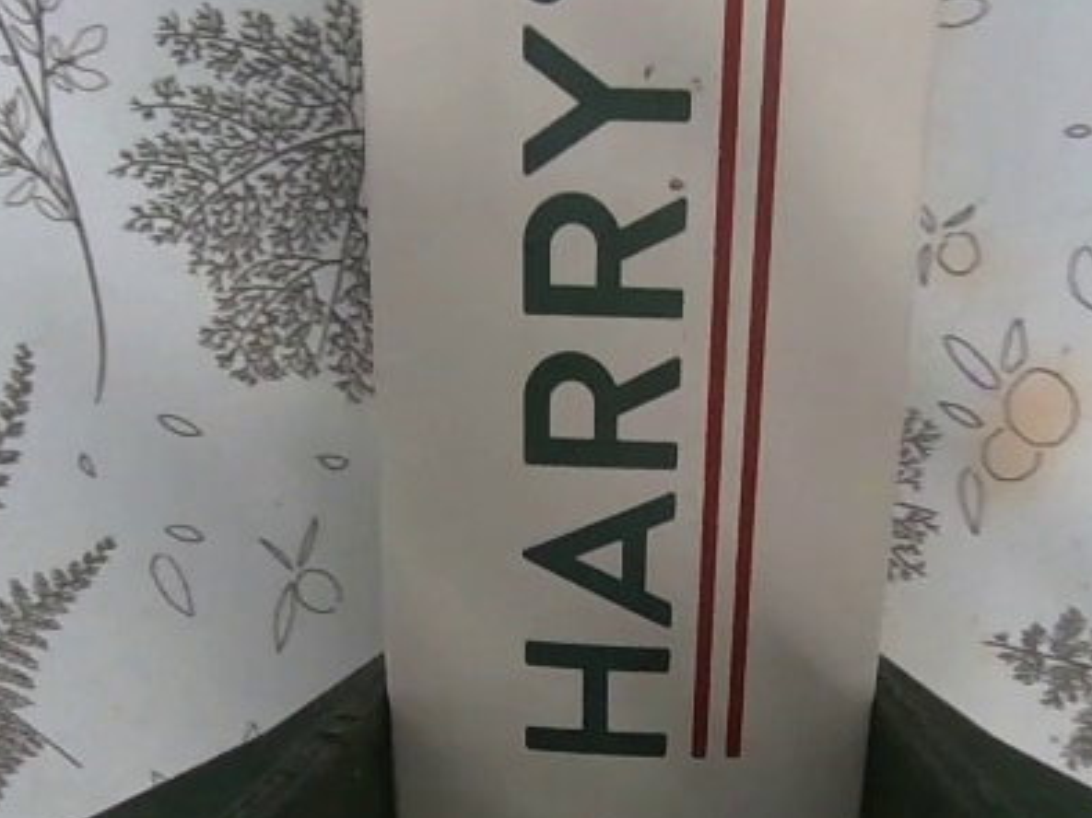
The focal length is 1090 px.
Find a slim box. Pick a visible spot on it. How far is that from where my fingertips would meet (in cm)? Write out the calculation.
Where the fingertips would meet: at (629, 677), depth ≈ 14.9 cm
Slim box: at (648, 70), depth ≈ 10.2 cm
Ahead = object depth - fingertip depth = 10.2 - 14.9 = -4.7 cm
Right of the fingertips ≈ 0.2 cm
Down from the fingertips ≈ -6.3 cm
Distance = sqrt(ahead^2 + right^2 + down^2) = sqrt((-4.7)^2 + 0.2^2 + (-6.3)^2) = 7.9 cm
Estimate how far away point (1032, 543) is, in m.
0.15
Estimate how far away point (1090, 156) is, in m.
0.14
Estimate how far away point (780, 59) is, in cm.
10.2
